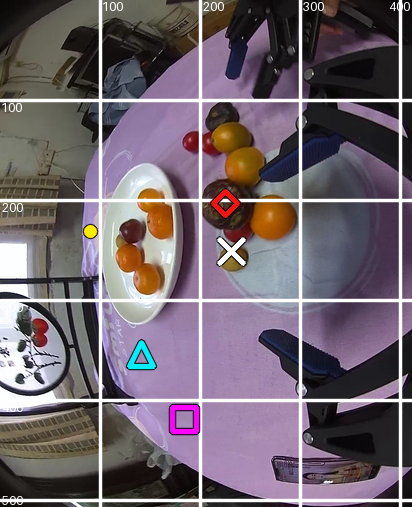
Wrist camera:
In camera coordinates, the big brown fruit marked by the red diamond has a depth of 5.7 inches.
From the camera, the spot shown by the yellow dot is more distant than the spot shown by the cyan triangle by 6.4 inches.
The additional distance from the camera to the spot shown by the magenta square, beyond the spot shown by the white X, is 2.6 inches.
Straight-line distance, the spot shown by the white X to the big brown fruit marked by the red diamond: 2.0 inches.
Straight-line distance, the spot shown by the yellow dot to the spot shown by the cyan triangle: 14.6 inches.
